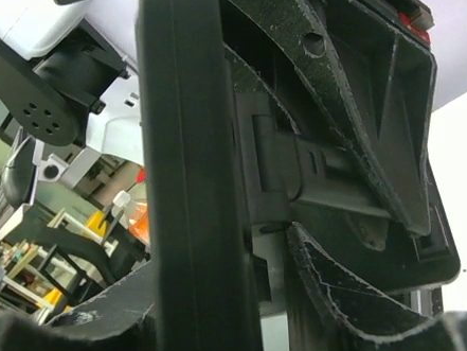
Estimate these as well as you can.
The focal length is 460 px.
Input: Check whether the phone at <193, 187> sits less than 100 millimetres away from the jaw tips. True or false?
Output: true
